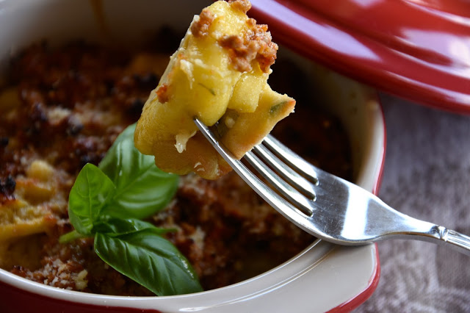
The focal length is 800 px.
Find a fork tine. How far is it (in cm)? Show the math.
Position in the image: (258, 184)
Edges: (194, 120), (313, 234)
Span in pixels = √((313 − 194)² + (234 − 120)²) = 165 px
Real span ≈ 5.8 cm
Distance from the camera = focal length × real span / span in pixels = 800 × 5.8 / 165 = 28.1 cm
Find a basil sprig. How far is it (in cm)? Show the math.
Position in the image: (123, 214)
Edges: (102, 161), (168, 294)
Span in pixels = √((168 − 102)² + (294 − 161)²) = 148 px
Real span ≈ 5.4 cm
Distance from the camera = focal length × real span / span in pixels = 800 × 5.4 / 148 = 29.2 cm
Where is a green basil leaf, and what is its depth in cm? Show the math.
Position in the image: (148, 261)
Edges: (95, 236), (201, 288)
Span in pixels = √((201 − 95)² + (288 − 236)²) = 118 px
Real span ≈ 4.2 cm
Distance from the camera = focal length × real span / span in pixels = 800 × 4.2 / 118 = 28.5 cm
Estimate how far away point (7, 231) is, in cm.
29.8
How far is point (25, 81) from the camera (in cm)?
35.3
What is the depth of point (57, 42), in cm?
37.5
